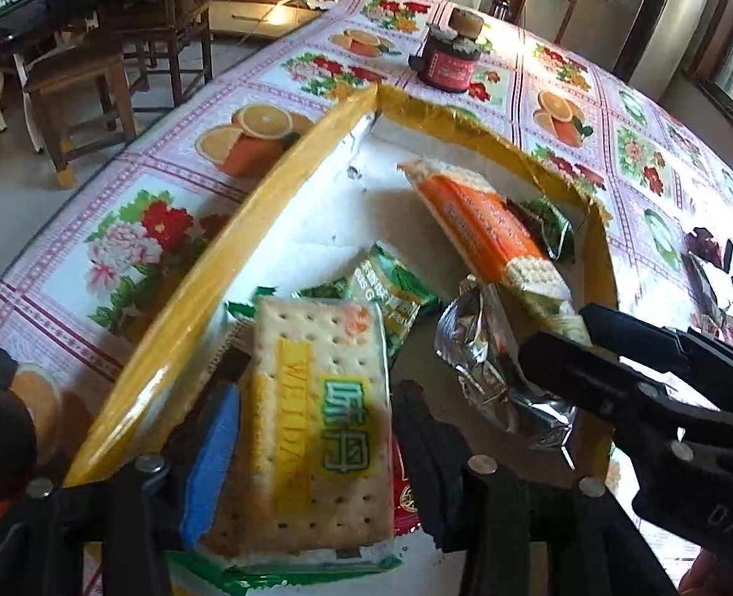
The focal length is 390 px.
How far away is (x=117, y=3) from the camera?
0.99 m

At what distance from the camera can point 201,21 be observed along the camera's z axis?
1.21m

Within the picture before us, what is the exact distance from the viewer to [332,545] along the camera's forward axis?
3.42 inches

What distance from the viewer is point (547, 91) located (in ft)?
1.26

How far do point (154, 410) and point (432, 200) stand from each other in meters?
0.17

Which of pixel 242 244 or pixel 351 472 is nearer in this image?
pixel 351 472

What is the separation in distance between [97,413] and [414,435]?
0.431 ft

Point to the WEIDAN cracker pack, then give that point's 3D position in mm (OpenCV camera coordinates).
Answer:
[317,433], at (-13, 38, 103)

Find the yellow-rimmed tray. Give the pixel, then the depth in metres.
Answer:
(205, 282), 0.135 metres

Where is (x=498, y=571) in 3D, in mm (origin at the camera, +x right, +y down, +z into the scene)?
(23, 45, 49)

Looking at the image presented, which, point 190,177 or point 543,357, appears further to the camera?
point 190,177

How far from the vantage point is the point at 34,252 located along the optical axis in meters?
0.16

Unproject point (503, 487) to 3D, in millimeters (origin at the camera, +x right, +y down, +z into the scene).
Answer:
(30, 39, 70)

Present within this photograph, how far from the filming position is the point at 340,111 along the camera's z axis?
20.4cm

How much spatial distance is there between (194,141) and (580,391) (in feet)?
0.84

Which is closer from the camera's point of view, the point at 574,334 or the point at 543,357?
the point at 543,357

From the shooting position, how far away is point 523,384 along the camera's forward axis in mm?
144

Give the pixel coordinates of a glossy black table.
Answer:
[47, 7]

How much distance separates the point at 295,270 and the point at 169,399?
0.296ft

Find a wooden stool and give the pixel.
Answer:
(79, 88)

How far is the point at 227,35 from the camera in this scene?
1.78 meters
